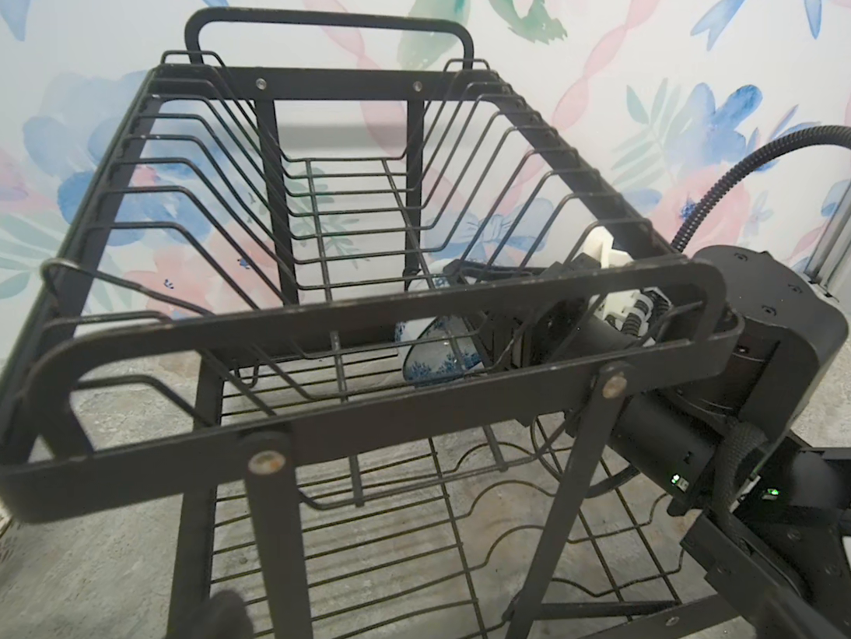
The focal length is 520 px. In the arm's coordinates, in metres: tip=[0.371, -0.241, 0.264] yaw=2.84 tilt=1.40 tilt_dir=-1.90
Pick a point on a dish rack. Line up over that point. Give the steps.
Dish rack: at (414, 424)
Going straight down, the gripper lands: below the image
Offset right in the image ≈ -0.020 m
Offset up in the image ≈ 0.052 m
Image right, in the arm's axes = (cos(yaw), sin(yaw)) = (cos(2.84), sin(2.84)) = (-0.955, 0.297)
Image up, in the arm's axes = (-sin(yaw), cos(yaw)) = (-0.297, -0.955)
Move = offset right × image right + offset up × image up = -0.020 × (-0.955, 0.297) + 0.052 × (-0.297, -0.955) = (0.004, -0.056) m
Goal = tip + move = (0.371, -0.241) + (0.004, -0.056) = (0.375, -0.297) m
Length of the move = √(0.004² + (-0.056)²) = 0.056 m
Already lined up (within 0.02 m)? 0.056 ≥ 0.02, so no
